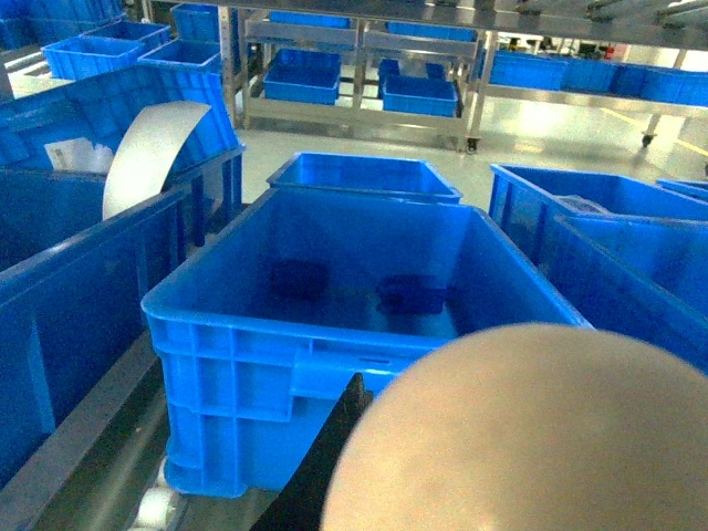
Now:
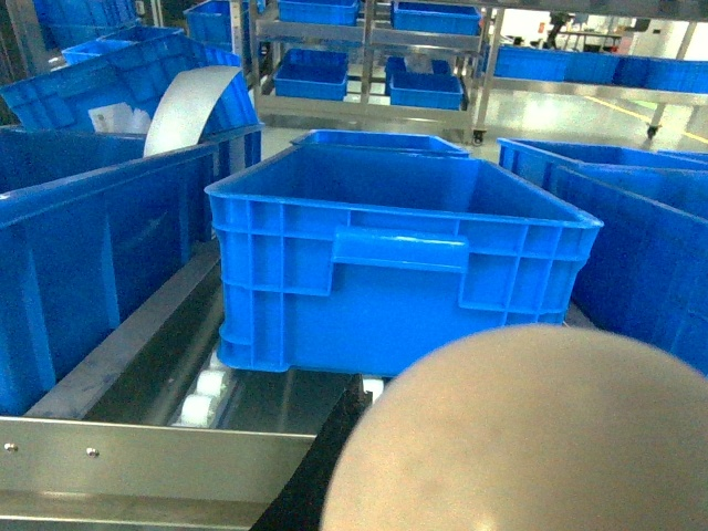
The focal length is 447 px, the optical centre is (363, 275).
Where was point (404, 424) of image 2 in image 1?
on the gripper
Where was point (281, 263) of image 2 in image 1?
[233, 388]
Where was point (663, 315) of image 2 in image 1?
hidden
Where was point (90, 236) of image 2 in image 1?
[11, 344]
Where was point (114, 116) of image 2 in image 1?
[73, 152]
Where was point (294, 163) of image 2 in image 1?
[268, 215]
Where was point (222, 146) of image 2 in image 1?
[195, 183]
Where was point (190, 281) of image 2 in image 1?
[145, 360]
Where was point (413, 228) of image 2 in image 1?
[384, 353]
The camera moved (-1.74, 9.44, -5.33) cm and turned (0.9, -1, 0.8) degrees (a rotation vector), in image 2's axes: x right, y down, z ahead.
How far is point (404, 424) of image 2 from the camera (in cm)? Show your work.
Same point in image 1: it moves with the camera, so can't triangulate
Depth ≈ 7.2 cm
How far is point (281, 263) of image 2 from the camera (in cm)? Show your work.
Same point in image 1: (233, 388)
Lens distortion: small
With the camera's turn undone = (233, 388) rotated by (-0.9, 1, -0.8) degrees = (243, 397)
Shift in y = 397 - 263 = 134 px
Pixels from centre = 397 - 275 = 122 px
Depth = (focal length × move down - pixels from centre × move ahead) / shift = (447 × 9.44 - 122 × (-5.33)) / 134 = (4219.68 - (-650.26)) / 134 = 4869.94 / 134 = 36.3 cm
